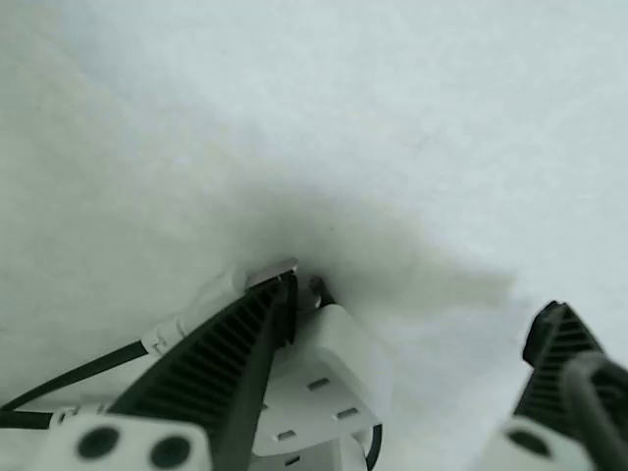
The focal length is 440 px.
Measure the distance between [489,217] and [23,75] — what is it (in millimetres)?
135

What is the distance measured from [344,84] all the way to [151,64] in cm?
4.9

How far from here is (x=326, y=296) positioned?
15.1 cm

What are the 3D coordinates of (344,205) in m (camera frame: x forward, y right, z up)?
(0.136, 0.011, 0.008)

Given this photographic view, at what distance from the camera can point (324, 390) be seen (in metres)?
0.132

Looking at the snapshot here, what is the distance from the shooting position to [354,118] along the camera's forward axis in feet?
0.394

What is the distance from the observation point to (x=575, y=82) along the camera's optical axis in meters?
0.114

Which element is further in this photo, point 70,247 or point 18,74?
point 70,247

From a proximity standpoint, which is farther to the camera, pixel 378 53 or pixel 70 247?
pixel 70 247

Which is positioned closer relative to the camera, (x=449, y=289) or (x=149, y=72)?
(x=149, y=72)

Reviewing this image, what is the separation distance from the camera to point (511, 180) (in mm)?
130

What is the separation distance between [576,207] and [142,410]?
0.426 feet

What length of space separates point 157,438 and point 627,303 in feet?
0.533

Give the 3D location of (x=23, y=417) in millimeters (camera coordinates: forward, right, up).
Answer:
(189, -121, -80)

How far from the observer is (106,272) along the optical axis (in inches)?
5.98

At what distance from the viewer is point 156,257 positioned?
0.148 metres

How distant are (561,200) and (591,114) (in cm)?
2.7

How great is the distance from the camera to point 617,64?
0.111m

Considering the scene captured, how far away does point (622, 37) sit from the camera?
0.354 feet

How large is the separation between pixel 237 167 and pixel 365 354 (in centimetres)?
7.1

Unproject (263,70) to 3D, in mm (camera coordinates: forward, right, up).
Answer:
(113, -11, 40)
